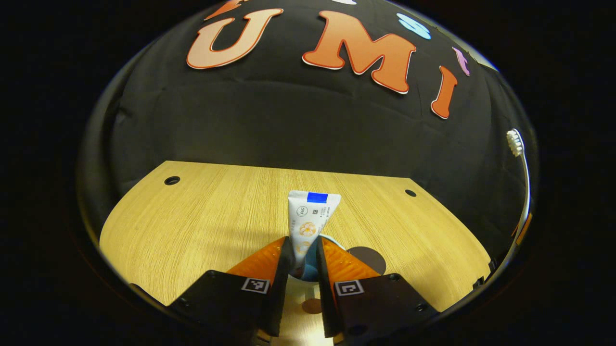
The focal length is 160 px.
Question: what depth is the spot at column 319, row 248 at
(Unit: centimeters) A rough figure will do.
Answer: About 12cm.

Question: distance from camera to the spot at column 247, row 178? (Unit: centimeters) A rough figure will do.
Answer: 47cm, roughly.

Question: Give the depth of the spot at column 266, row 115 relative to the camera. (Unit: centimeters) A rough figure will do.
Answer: I'd say 44cm.

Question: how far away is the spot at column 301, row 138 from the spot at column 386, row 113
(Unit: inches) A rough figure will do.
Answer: 13in

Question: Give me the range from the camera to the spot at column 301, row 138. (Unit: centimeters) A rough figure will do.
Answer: Looks like 50cm.

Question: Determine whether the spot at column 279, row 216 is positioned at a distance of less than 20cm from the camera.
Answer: no

